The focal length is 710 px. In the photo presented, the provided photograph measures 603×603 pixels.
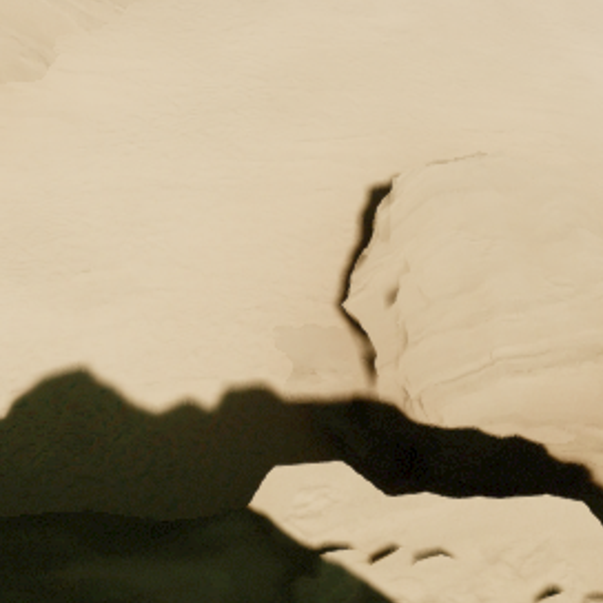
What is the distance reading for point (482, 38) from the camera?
1350 inches

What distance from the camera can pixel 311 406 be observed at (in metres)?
22.8

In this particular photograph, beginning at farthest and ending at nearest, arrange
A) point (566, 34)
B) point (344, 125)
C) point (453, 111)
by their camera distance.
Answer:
point (566, 34)
point (453, 111)
point (344, 125)

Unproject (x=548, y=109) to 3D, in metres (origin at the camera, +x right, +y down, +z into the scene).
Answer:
(10.69, -8.69, 33.01)

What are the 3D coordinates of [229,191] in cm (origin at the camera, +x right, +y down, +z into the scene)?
(-273, -405, 2538)

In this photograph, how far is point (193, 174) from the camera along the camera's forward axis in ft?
83.1

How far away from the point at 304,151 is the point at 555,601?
18742 millimetres

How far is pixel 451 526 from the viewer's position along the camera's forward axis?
12644 mm

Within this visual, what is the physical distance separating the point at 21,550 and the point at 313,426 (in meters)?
12.4

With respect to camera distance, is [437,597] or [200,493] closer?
[437,597]

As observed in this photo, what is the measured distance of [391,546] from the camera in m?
12.4

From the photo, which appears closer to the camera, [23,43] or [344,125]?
[23,43]

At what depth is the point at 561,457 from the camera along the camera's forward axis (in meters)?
23.0

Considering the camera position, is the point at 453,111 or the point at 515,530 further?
the point at 453,111

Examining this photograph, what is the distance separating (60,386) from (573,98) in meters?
26.5

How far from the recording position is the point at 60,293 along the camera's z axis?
2212 cm

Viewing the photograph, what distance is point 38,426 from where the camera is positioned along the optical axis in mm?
20192

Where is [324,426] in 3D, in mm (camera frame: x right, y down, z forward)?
(528, 3722, 22474)

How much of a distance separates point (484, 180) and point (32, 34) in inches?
697

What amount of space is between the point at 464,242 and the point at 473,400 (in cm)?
464

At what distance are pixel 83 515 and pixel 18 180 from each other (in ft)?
50.0

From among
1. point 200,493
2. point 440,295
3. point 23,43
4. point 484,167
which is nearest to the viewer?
point 200,493

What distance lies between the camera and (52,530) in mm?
11523
